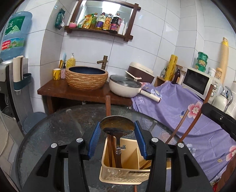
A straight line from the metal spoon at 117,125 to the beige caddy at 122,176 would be 4.6 in long.
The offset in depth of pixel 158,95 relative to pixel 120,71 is -13.5 in.
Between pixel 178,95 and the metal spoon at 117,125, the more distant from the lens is pixel 178,95.
